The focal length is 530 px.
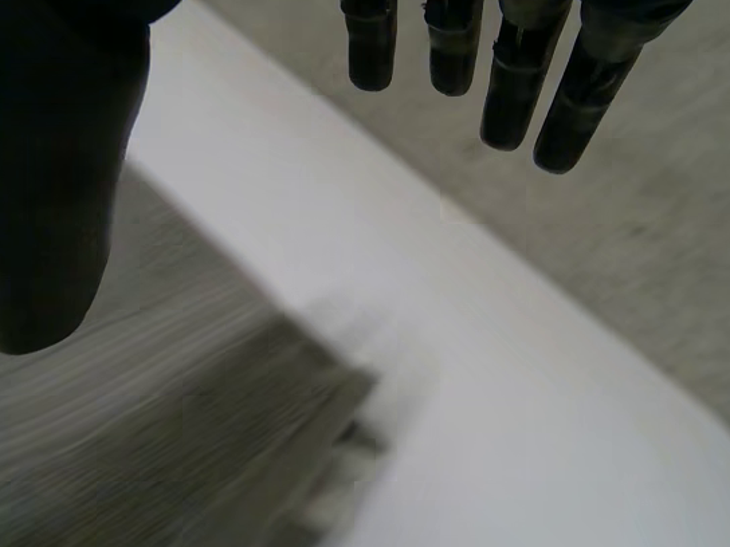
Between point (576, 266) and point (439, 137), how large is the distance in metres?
0.224

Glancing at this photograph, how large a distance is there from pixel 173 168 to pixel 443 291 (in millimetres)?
257

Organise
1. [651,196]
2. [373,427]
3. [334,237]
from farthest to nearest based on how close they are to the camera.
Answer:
[651,196] > [334,237] > [373,427]

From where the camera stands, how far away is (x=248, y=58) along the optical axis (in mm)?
665

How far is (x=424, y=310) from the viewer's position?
0.456 meters

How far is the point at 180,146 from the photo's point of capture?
434 millimetres

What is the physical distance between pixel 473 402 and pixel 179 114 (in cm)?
35.4

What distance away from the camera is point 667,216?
57.1cm

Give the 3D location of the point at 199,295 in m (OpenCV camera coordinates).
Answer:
(-0.105, 0.014, 0.332)

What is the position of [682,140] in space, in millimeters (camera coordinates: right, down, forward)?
(323, -136, 547)

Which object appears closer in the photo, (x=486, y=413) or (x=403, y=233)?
(x=486, y=413)

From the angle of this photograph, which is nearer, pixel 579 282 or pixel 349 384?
pixel 349 384

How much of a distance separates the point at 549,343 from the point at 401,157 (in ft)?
0.973

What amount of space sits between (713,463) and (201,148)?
0.567 m

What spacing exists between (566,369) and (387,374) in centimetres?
22.3

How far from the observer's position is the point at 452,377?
0.414 metres

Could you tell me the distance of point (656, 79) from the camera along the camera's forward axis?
54.2cm

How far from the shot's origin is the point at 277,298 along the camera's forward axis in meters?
0.368

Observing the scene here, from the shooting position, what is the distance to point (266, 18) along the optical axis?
70.6 centimetres

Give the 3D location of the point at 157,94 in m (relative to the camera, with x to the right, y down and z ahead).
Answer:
(-0.189, -0.164, 0.479)

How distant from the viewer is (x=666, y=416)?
0.542m

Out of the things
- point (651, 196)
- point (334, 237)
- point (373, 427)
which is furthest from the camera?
point (651, 196)

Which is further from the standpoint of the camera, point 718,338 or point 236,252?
point 718,338
